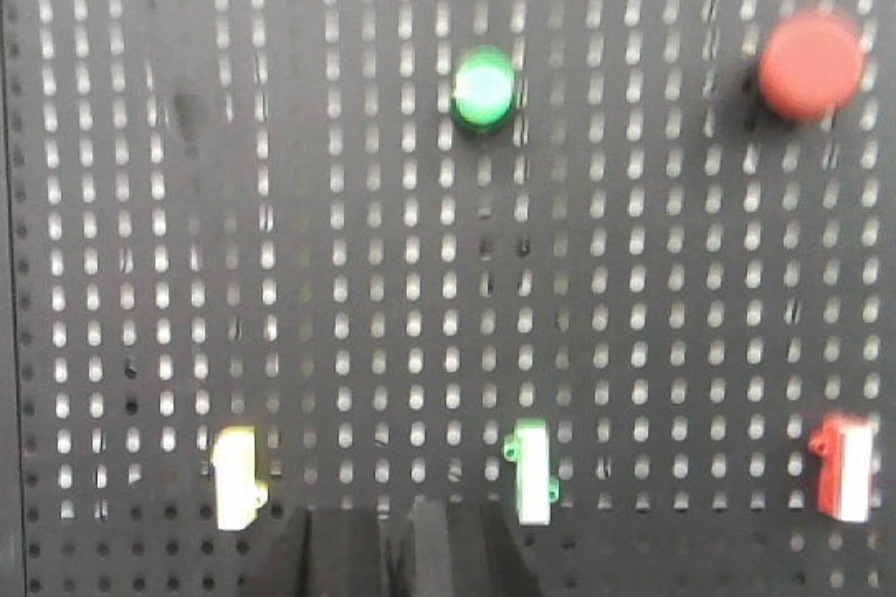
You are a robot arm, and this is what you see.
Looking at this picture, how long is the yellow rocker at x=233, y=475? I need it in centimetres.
Approximately 4.4 cm.
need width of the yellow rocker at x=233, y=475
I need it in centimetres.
Probably around 1.8 cm.
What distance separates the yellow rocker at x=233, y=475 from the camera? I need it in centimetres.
It's roughly 34.6 cm from the lens.
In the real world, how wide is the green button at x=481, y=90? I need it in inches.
1.0 in
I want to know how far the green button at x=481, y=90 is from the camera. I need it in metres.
Estimated at 0.330 m.
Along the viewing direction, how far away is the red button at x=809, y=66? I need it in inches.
Close to 12.6 in.
